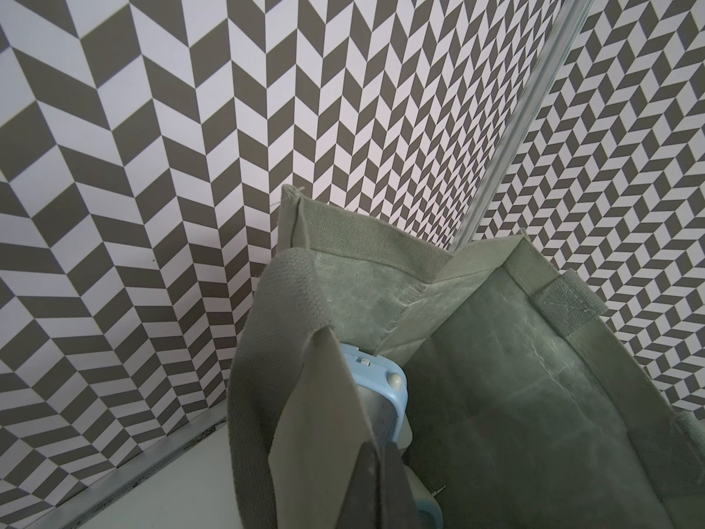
depth of pixel (133, 116)

The camera is 7.2 inches from pixel (133, 116).

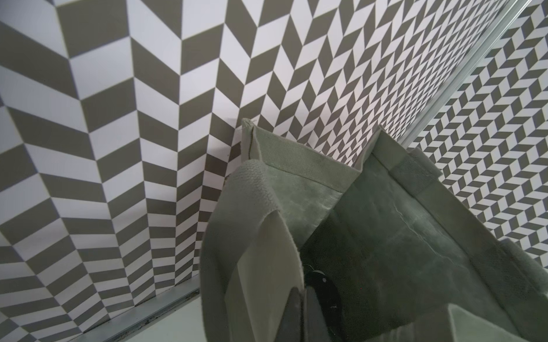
depth of pixel (108, 106)

The camera is 5.0 inches from pixel (108, 106).

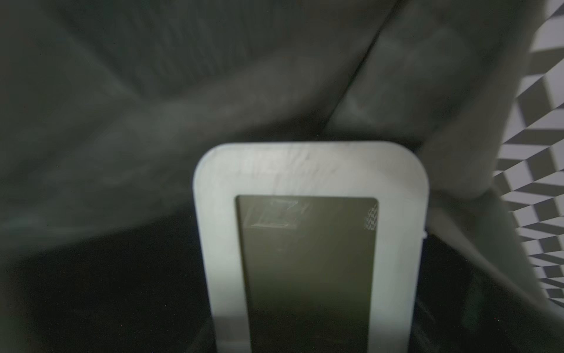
depth of pixel (193, 316)

The camera is 2.9 inches from pixel (193, 316).

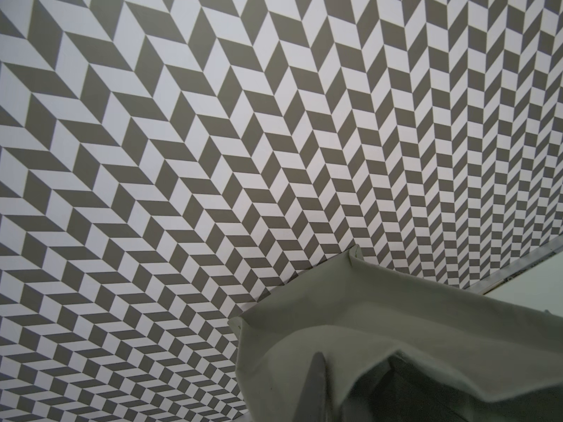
depth of pixel (468, 70)

The camera is 10.3 inches from pixel (468, 70).

